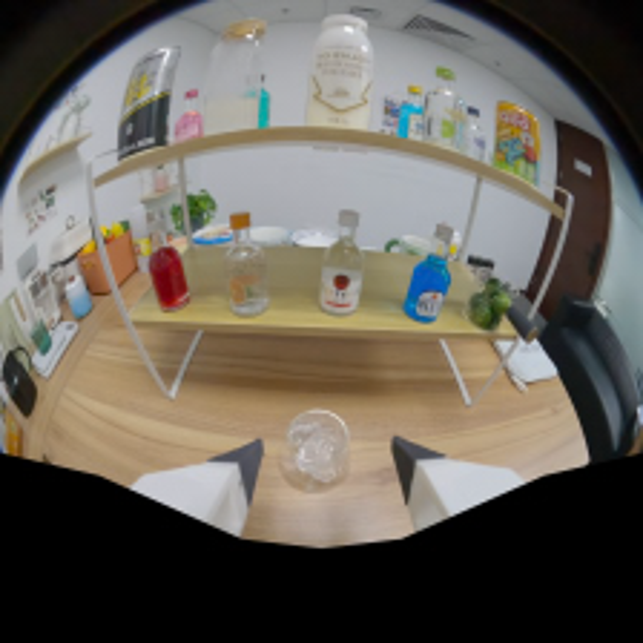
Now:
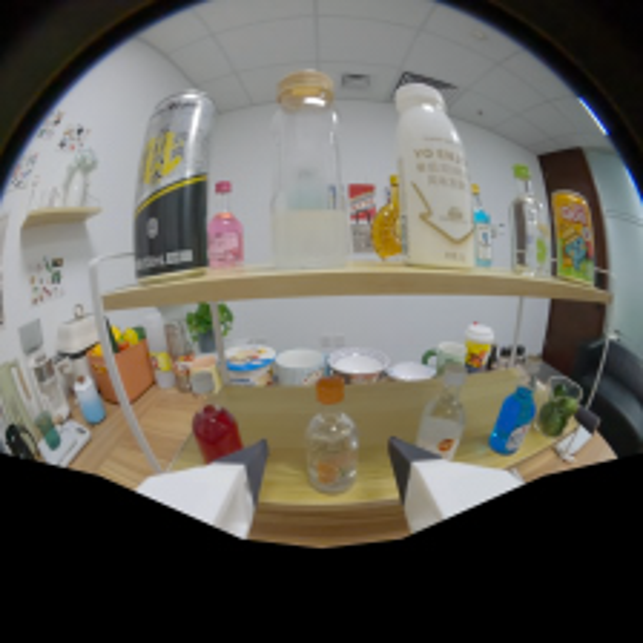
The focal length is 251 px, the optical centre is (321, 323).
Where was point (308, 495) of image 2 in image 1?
[227, 318]
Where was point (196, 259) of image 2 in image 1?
[158, 141]
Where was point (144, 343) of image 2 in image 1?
[129, 233]
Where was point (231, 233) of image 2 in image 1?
[193, 124]
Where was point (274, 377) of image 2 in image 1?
hidden
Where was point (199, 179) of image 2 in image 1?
[164, 95]
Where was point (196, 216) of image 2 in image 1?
[159, 116]
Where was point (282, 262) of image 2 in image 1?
[207, 132]
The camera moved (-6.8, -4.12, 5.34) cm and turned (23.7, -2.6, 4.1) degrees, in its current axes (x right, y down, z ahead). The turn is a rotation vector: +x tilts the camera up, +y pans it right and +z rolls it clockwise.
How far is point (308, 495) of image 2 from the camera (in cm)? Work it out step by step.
In image 1: (227, 318)
Lens distortion: too large to triangulate
Estimated depth ≈ 16.8 cm
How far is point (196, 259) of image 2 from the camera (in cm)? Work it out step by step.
In image 1: (158, 141)
Lens distortion: too large to triangulate
Estimated depth ≈ 13.8 cm
